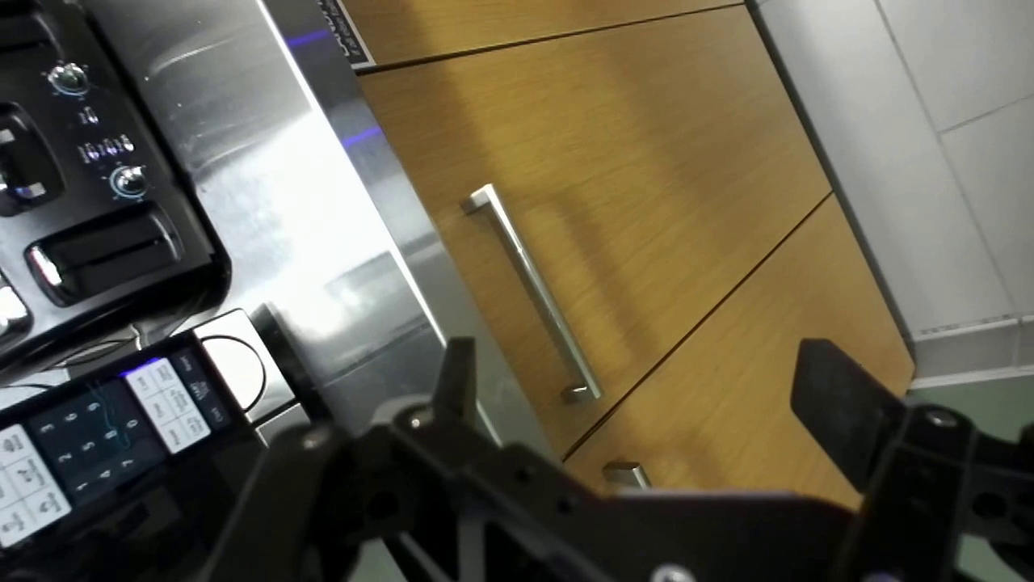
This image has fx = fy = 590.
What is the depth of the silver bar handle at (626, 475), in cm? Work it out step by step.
True size ≈ 3.2 cm
Opposite edges: (603, 475), (646, 475)
Size in pixels = 646 − 603 = 43 px
Distance from the camera = focal length × true size / size in pixels = 590 × 3.2 / 43 = 43.9 cm
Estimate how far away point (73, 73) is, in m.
0.487
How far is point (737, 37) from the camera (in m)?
0.915
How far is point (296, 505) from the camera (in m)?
0.091
